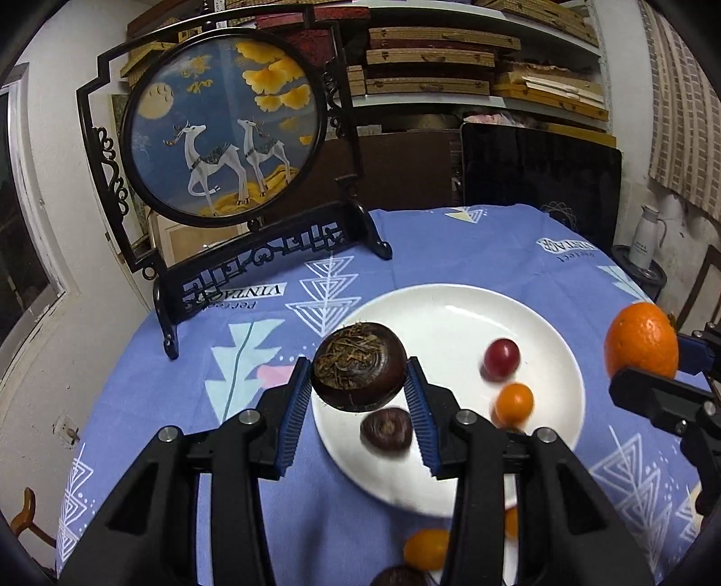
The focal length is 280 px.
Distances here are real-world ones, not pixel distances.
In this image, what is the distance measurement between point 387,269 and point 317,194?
81.1 centimetres

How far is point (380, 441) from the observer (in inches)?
7.43

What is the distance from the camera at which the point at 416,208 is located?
1.135 meters

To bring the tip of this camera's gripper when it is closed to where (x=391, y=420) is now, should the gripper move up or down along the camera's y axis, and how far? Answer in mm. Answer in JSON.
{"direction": "down", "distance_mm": 62}

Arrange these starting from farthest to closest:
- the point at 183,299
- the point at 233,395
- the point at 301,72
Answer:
the point at 183,299 → the point at 301,72 → the point at 233,395

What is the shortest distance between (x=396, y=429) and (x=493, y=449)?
147 millimetres

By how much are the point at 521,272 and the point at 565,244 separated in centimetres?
16.3

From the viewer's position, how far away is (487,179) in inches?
38.39

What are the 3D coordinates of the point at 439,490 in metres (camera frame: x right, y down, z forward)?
(0.062, 0.145, 0.164)

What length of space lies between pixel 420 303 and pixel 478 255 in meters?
0.184

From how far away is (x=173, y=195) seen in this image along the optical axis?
30.3 centimetres

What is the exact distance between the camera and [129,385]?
0.921ft

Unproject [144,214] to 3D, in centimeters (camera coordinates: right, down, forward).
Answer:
(-109.2, -42.3, 107.5)

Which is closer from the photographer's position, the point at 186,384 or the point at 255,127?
the point at 186,384

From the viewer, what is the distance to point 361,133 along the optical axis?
1.013 metres

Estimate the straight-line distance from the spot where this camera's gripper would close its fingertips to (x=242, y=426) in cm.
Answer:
6.8

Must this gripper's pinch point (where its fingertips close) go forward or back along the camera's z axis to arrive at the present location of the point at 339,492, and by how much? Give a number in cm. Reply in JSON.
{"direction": "forward", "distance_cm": 5.0}

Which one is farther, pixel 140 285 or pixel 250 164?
pixel 140 285

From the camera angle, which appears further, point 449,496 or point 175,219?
point 175,219

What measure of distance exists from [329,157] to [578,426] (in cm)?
115.0

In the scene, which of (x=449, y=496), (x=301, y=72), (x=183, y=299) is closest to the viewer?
(x=449, y=496)

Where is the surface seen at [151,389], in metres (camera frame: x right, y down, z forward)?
(-0.271, 0.124, 0.278)

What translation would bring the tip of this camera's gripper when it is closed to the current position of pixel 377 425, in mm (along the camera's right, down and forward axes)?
(17, 65, 68)

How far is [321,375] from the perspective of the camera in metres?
0.108

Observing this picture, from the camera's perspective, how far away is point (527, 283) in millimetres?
348

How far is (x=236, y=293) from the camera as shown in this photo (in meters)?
0.432

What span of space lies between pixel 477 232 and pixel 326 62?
41.1cm
